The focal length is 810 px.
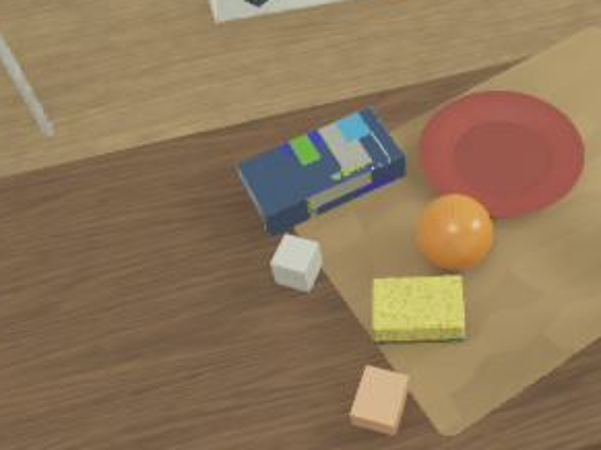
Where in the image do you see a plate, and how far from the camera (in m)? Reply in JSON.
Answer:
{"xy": [502, 151], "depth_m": 0.960}

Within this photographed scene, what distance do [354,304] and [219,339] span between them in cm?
14.5

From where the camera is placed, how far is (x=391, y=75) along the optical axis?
85.38 inches

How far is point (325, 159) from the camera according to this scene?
3.098 ft

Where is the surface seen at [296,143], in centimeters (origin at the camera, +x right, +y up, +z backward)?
(-0.4, 9.7, -96.5)

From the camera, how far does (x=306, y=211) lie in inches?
36.75

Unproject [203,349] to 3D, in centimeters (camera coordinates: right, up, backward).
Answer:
(-9.9, -12.8, -87.4)

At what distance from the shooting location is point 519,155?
0.95m

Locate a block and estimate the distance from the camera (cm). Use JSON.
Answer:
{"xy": [381, 401], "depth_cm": 78.5}

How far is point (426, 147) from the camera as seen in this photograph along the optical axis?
96.9 centimetres

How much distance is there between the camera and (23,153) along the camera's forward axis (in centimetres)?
218.2

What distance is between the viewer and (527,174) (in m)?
0.94

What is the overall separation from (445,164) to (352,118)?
0.409 ft

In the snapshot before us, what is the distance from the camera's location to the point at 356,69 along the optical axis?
220.1 cm

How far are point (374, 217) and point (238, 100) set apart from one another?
4.337 feet
